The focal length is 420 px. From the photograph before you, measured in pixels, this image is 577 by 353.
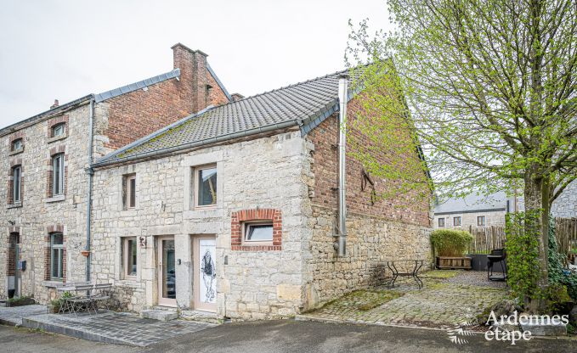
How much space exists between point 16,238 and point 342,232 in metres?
13.8

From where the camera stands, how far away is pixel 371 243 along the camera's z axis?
36.7ft

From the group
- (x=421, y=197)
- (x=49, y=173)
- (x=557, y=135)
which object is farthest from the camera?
(x=49, y=173)

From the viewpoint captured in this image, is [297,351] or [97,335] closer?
[297,351]

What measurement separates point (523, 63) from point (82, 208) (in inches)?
488

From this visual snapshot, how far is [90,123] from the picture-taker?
13078 mm

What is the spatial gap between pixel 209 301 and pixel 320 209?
139 inches

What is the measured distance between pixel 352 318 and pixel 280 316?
58.3 inches

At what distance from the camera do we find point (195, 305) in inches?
402

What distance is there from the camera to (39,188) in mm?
15156

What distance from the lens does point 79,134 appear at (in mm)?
13609

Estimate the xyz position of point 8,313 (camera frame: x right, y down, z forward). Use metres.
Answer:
(-8.50, 4.16, 12.77)

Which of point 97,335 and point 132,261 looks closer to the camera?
point 97,335

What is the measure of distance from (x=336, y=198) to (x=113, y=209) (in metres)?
6.75

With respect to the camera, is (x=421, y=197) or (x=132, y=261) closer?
(x=421, y=197)

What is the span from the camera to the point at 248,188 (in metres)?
9.20

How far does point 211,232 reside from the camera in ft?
32.1

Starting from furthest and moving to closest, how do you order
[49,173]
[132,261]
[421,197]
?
[49,173]
[132,261]
[421,197]

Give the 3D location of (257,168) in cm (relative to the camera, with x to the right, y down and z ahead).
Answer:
(-66, -17, 909)

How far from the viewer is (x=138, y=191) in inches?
457

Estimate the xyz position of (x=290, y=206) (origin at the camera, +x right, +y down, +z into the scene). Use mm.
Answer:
(34, 610, 8508)

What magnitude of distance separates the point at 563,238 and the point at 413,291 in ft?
21.9

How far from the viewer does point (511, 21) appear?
21.0 feet
